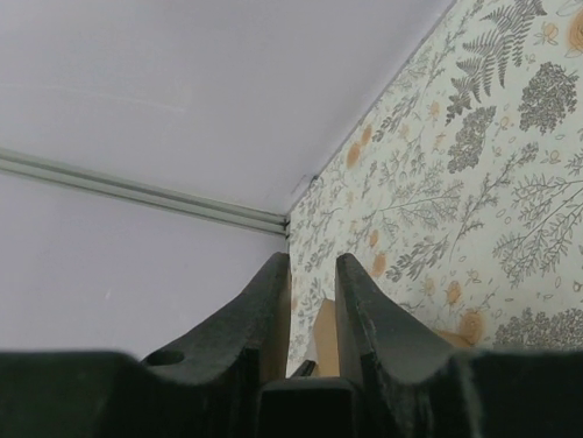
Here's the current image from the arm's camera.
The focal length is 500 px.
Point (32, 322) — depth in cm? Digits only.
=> 77.0
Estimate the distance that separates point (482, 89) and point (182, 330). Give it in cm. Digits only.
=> 61.0
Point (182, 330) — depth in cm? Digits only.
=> 85.0
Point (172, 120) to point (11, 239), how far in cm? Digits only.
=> 32.1
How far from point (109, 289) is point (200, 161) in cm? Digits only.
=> 25.6
